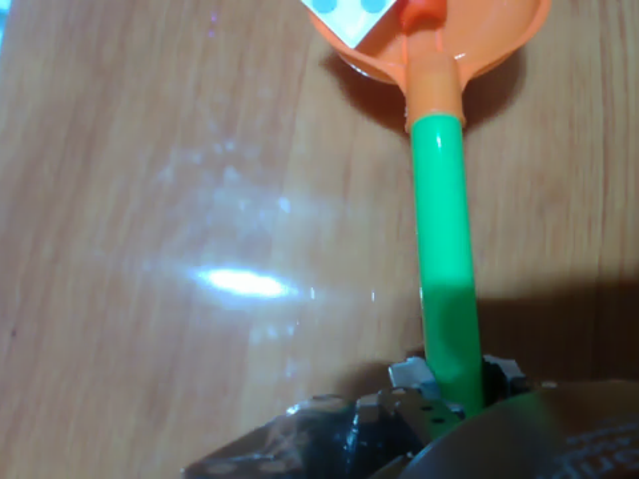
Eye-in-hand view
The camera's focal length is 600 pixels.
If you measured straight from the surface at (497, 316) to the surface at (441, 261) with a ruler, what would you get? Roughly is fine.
about 6 inches
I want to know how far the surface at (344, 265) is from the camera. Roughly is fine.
about 13 inches
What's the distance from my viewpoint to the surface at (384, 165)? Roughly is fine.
about 13 inches
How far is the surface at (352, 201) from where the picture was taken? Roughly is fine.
about 13 inches
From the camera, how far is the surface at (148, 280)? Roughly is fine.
about 13 inches
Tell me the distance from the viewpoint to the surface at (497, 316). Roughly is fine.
about 13 inches
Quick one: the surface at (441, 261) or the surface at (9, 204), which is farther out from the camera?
the surface at (9, 204)
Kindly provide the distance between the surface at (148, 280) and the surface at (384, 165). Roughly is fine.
about 6 inches
